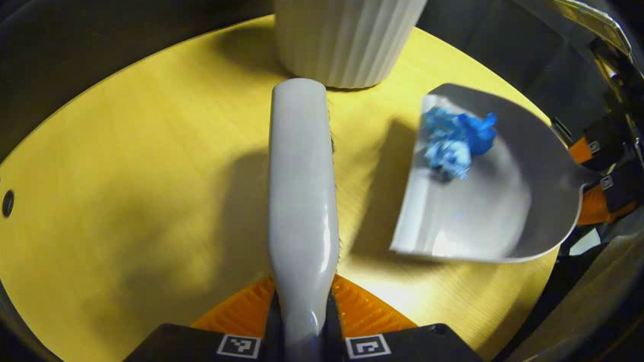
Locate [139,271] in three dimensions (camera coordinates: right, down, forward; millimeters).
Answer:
(-160, 97, 157)

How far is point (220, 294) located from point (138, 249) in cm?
8.9

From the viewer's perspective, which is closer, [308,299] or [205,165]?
[308,299]

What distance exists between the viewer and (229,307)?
0.285 ft

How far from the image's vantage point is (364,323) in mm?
79

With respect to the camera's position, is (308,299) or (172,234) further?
(172,234)

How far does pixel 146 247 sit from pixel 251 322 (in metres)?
0.157

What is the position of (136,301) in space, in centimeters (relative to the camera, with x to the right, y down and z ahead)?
(-16.2, 12.9, 14.4)

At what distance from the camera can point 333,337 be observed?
72 millimetres

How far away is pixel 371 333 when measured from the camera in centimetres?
7.3

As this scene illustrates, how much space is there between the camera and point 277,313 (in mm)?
85

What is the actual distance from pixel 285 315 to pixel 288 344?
0.015 m

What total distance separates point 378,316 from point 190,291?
0.518 ft

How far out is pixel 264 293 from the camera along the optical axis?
102mm

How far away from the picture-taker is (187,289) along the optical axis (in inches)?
6.35

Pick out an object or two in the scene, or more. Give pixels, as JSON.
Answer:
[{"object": "yellow wood-grain bench", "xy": [137, 177]}, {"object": "small grey plastic broom", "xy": [302, 192]}, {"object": "white ribbed plastic garbage bin", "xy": [350, 2]}]

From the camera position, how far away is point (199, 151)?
0.701ft
